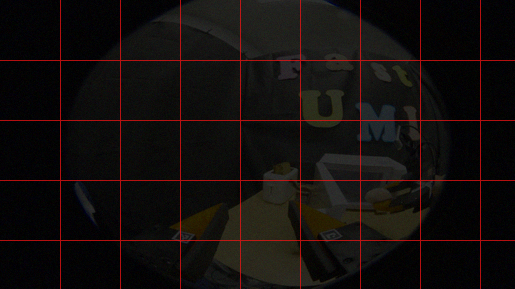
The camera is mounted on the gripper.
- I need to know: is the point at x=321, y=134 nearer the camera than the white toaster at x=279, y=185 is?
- no
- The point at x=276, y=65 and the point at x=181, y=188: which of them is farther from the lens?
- The point at x=276, y=65 sits farther back.
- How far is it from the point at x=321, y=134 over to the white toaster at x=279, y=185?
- Around 548 mm, point to point.
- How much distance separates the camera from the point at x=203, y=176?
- 738 mm or so.
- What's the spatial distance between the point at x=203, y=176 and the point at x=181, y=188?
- Looks like 176 mm.
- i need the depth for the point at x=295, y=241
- It's roughly 314 mm from the lens.
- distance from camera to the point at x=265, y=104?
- I'd say 1018 mm.
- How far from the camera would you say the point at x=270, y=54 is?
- I'd estimate 1017 mm.
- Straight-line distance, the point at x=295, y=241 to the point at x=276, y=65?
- Around 1442 mm, point to point.
